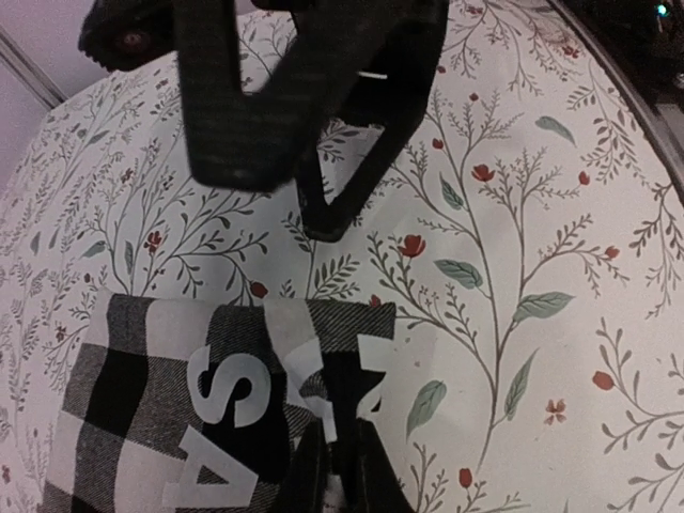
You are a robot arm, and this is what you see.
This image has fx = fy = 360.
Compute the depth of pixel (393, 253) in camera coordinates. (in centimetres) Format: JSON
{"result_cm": 17}
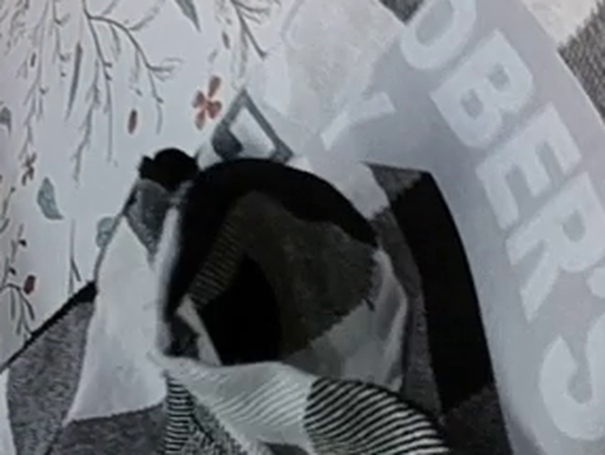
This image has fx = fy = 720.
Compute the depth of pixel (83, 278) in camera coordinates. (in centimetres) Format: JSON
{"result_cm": 22}
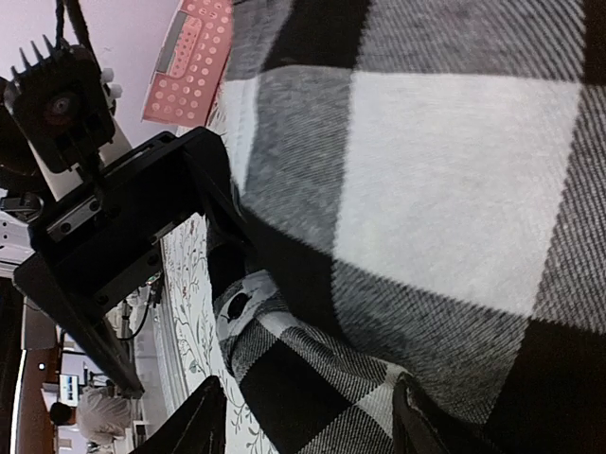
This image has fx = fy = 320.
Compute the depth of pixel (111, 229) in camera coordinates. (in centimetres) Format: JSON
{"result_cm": 15}
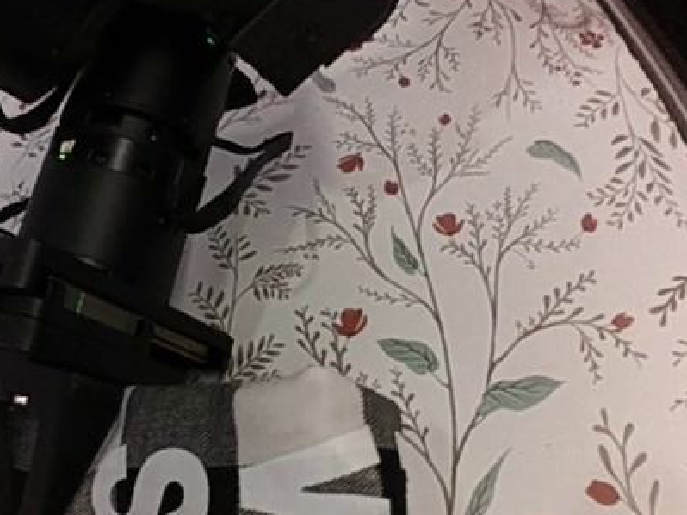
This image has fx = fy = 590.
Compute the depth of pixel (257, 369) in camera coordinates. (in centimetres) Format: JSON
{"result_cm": 21}
